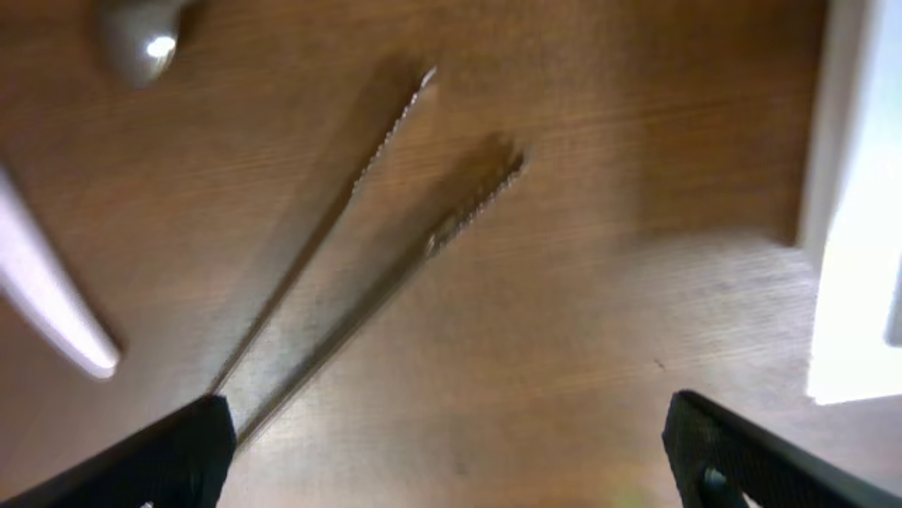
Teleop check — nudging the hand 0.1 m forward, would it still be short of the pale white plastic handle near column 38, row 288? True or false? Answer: false
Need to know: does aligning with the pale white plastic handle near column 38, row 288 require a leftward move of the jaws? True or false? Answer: true
